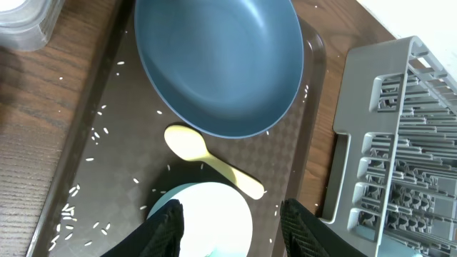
(1) tool tip to the yellow spoon @ (x=184, y=140), distance please
[cm] Return JSON.
Solution: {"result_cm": 17.0}
(2) In this picture, the brown serving tray @ (x=131, y=153) is left of the gripper or right? Return JSON.
Solution: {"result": "left"}
(3) camera to the brown serving tray @ (x=131, y=153) distance pls
[cm] Return JSON.
Solution: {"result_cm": 23.5}
